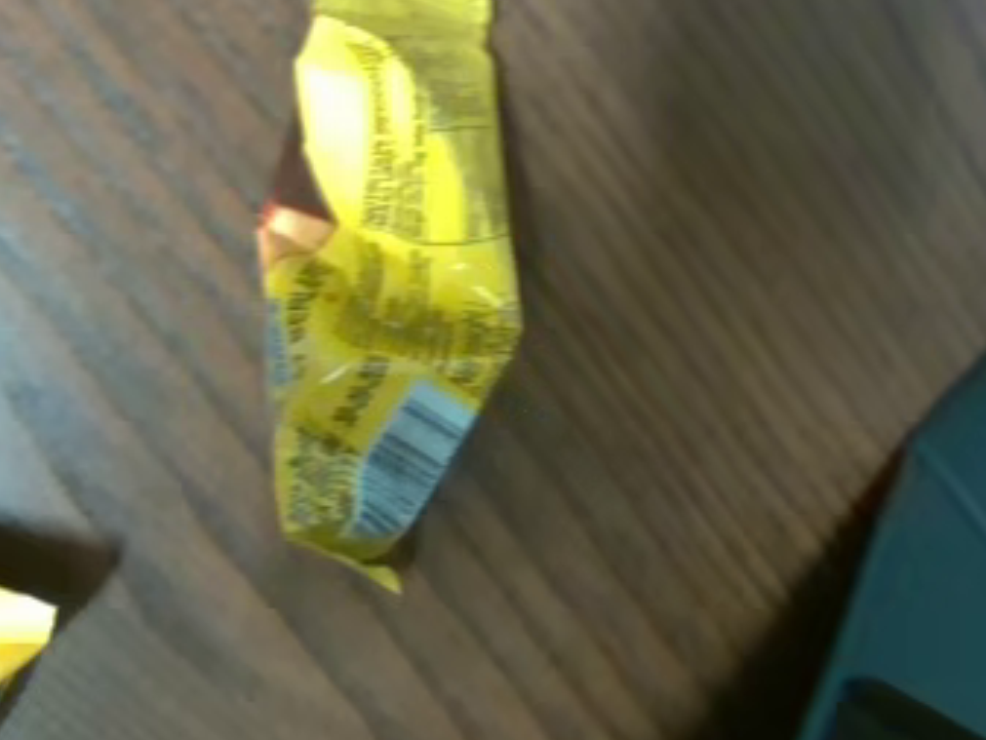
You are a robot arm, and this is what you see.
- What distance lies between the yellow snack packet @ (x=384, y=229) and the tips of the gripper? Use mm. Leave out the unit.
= 88
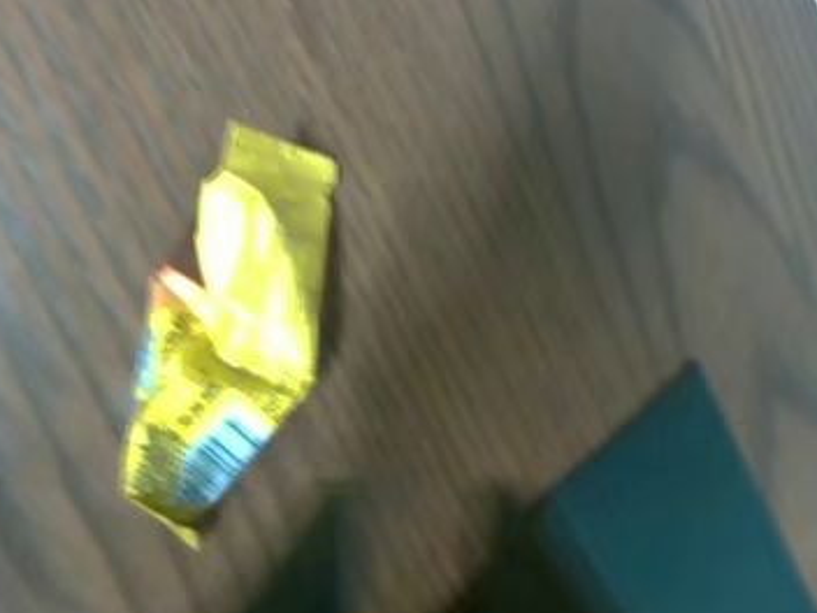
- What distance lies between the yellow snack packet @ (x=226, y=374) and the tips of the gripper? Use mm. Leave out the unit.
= 105
